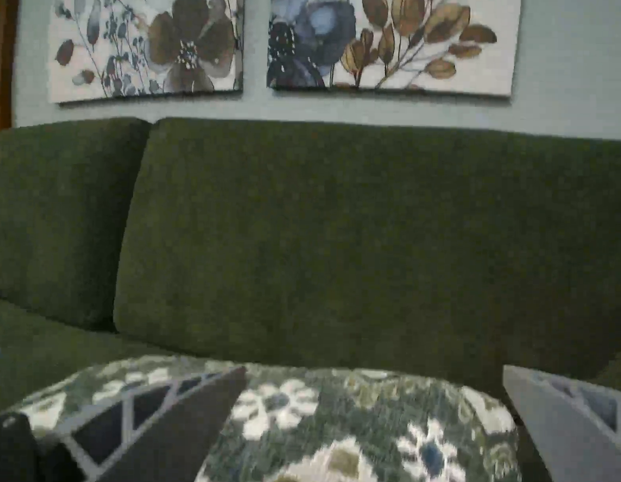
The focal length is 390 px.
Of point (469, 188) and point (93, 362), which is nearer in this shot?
point (469, 188)

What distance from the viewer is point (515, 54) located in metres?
0.788

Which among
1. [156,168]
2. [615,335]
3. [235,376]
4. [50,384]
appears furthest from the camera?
[156,168]

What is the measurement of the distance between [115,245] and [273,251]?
14.86 inches

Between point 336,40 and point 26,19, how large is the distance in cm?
133.6

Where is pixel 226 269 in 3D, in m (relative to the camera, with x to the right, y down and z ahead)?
(-0.142, 0.047, 0.657)

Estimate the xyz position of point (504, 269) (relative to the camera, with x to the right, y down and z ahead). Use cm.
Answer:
(26.5, 3.6, 49.6)

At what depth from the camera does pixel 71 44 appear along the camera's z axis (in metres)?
1.281

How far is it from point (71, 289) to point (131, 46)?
2.606 ft

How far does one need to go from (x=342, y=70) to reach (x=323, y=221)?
0.517 m

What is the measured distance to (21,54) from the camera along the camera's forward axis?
56.78 inches

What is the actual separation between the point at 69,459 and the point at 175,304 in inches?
26.15

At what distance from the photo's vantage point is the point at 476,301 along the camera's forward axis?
0.500 m

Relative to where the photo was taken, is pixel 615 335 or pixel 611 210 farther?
pixel 611 210

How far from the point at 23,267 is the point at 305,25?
86.9 centimetres

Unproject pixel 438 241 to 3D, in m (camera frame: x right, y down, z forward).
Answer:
(0.182, -0.001, 0.539)

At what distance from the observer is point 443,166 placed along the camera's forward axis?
56.9 centimetres

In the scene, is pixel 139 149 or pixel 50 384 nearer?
pixel 50 384

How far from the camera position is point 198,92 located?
112.5cm

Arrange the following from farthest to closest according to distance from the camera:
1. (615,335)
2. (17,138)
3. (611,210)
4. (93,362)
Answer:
(17,138)
(93,362)
(611,210)
(615,335)

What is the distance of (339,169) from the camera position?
0.629m

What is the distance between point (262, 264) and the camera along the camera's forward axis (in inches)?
24.96

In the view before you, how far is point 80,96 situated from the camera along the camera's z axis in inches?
51.43
